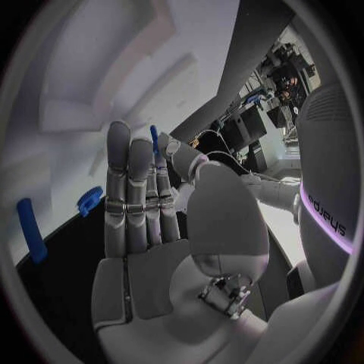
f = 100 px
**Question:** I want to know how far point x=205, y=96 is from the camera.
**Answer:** I'd estimate 171 millimeters.

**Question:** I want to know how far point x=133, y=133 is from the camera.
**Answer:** I'd estimate 127 millimeters.

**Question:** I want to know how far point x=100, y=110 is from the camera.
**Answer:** I'd estimate 60 millimeters.

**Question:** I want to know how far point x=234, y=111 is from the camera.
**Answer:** I'd estimate 910 millimeters.

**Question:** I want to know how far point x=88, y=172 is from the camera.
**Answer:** I'd estimate 112 millimeters.

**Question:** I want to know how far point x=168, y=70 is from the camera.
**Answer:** I'd estimate 71 millimeters.

